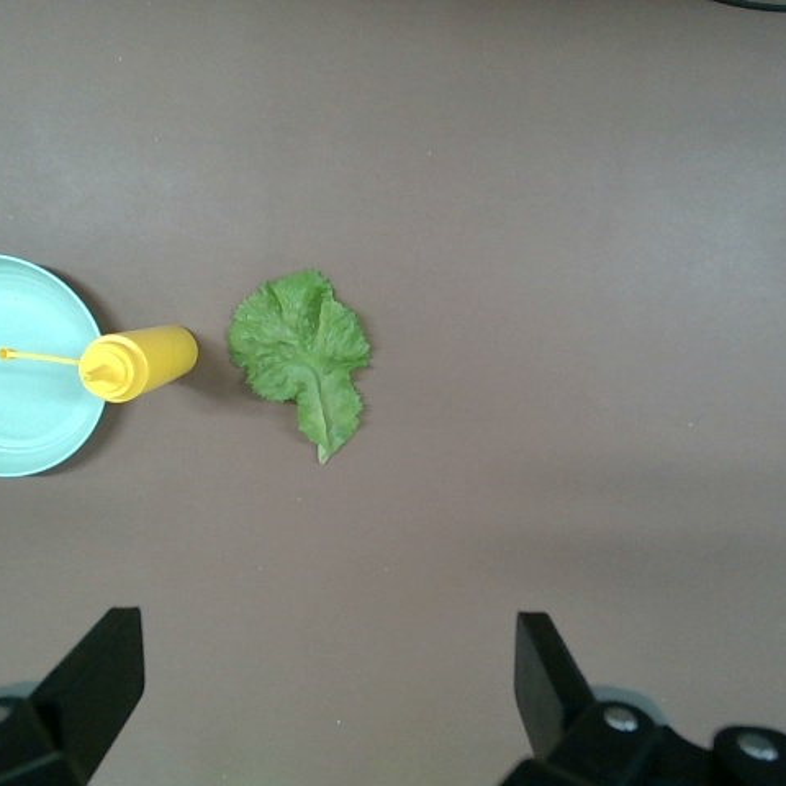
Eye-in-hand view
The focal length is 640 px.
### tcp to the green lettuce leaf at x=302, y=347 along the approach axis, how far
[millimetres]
408 mm

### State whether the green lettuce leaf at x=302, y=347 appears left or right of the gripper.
left

